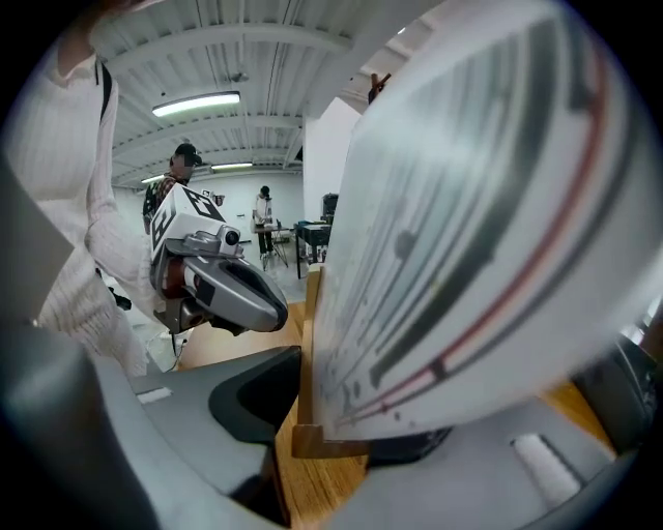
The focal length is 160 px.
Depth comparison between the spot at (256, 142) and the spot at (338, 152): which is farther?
The spot at (256, 142).

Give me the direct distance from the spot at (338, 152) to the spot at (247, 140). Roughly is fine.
Approximately 8 ft.

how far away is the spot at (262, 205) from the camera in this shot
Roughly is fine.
Approximately 10 ft.

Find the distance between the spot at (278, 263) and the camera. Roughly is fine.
Approximately 11 ft.

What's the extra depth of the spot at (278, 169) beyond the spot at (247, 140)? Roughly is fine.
Approximately 5 ft.

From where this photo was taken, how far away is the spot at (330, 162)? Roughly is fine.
Approximately 9 ft.

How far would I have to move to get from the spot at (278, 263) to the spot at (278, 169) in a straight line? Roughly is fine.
Approximately 11 ft.

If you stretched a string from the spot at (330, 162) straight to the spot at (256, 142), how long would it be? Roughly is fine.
Approximately 7 ft.

